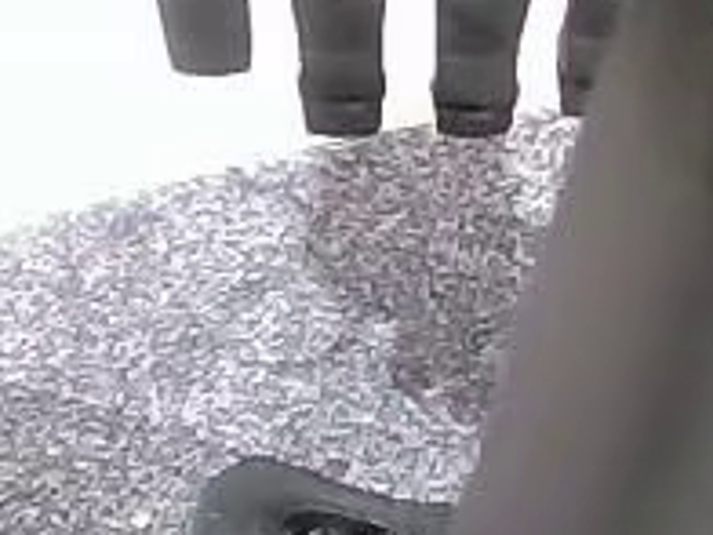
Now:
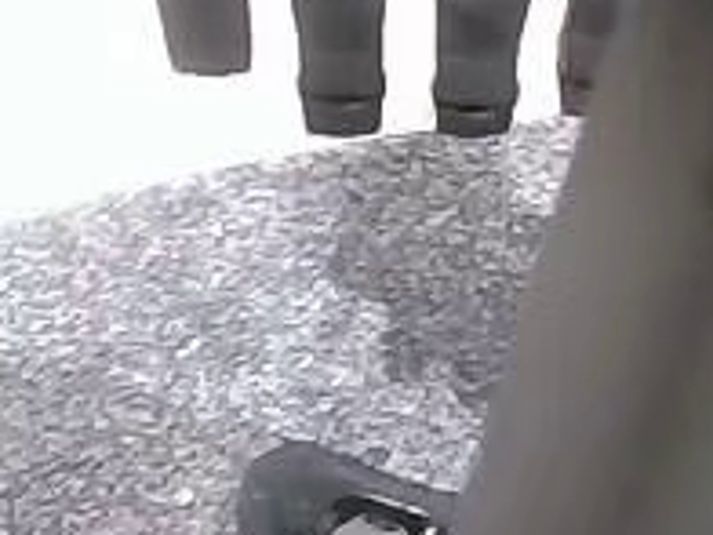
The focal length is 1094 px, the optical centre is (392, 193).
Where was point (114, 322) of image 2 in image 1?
[62, 345]
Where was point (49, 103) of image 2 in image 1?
out of view
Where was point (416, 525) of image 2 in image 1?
out of view
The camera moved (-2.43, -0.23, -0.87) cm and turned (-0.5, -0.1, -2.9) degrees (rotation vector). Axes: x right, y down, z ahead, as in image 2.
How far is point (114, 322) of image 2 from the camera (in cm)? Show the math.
In image 1: (62, 345)
Lens distortion: small
With the camera's turn undone = (62, 345) rotated by (0.5, 0.1, 2.9) degrees = (57, 318)
Parallax in x = 57 − 114 = -57 px
Pixels from centre = 57 − 392 = -335 px
Depth = (focal length × move right − pixels from centre × move ahead) / parallax = (1094 × (-2.43) − (-335) × (-0.87)) / (-57) = (-2658.42 − 291.45) / (-57) = -2949.87 / (-57) = 51.8 cm
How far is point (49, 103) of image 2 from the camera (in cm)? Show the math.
In image 1: out of view, so can't triangulate
Depth ≈ 53.4 cm
